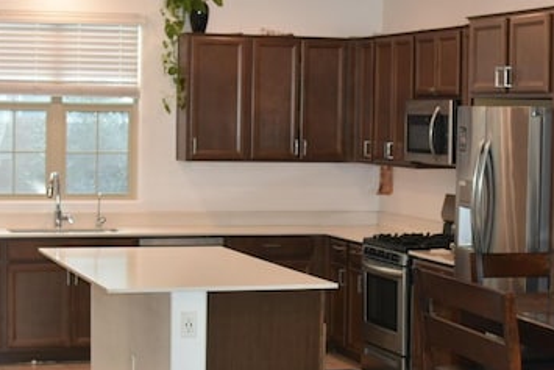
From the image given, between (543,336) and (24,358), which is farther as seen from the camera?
(24,358)

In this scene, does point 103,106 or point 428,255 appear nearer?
point 428,255

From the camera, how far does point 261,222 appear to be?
372 inches

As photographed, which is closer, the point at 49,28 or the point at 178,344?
the point at 178,344

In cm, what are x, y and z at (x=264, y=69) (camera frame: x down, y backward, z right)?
(-77, -901, -8)

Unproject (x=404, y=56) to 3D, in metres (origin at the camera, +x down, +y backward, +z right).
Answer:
(-0.80, -8.45, 0.80)

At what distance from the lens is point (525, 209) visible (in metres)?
6.43

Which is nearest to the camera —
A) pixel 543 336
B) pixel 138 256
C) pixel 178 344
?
pixel 543 336

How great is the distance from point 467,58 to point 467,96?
362 mm

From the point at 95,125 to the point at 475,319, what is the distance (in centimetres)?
431

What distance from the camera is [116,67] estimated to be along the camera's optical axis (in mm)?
9203

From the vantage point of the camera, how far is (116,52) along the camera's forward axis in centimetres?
919

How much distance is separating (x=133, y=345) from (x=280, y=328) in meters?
0.89

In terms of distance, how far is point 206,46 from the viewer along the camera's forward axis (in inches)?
352

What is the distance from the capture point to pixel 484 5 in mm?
8030

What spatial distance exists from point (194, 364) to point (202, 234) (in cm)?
295

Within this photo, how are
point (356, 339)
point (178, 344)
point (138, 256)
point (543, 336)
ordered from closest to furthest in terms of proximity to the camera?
point (543, 336) < point (178, 344) < point (138, 256) < point (356, 339)

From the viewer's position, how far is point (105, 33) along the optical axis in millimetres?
9179

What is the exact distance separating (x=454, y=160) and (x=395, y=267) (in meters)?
0.71

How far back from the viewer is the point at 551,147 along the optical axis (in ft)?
20.8

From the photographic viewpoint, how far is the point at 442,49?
7.96 metres

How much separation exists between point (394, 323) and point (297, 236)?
4.30 ft

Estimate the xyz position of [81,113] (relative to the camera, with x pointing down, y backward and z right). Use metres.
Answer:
(-0.48, -9.23, -1.31)
